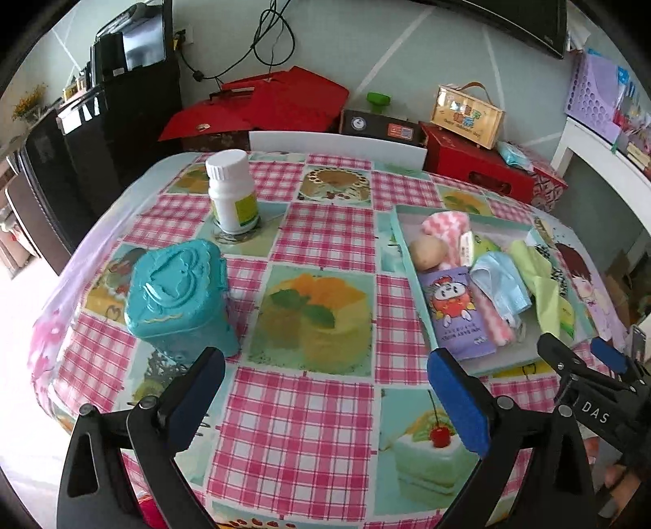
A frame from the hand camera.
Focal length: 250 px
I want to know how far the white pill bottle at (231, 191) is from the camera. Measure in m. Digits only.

0.261

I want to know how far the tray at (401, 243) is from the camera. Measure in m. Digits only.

0.279

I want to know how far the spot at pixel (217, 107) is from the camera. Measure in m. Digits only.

0.534

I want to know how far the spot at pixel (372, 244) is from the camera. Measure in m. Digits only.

0.310

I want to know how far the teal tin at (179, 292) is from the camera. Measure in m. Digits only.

0.148

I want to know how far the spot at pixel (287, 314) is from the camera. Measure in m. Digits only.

0.244

